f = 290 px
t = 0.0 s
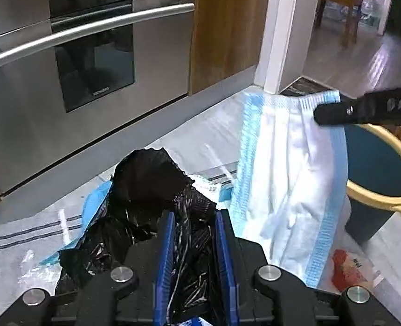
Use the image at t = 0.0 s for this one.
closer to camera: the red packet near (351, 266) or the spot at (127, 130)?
The red packet near (351, 266)

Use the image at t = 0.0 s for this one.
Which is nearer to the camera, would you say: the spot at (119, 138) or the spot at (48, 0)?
The spot at (48, 0)

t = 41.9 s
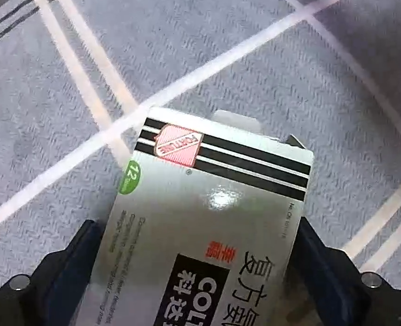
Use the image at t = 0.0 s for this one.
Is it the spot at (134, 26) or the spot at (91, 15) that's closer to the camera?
The spot at (91, 15)

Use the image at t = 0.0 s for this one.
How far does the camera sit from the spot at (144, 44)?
621 mm

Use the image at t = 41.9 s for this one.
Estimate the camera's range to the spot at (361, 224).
119 mm

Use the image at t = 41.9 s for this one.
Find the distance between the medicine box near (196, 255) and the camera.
98 mm

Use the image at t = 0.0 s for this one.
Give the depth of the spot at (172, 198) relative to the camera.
137 mm

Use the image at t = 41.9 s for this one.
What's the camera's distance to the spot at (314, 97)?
134 mm

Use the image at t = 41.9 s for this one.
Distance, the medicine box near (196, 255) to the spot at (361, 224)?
81 mm

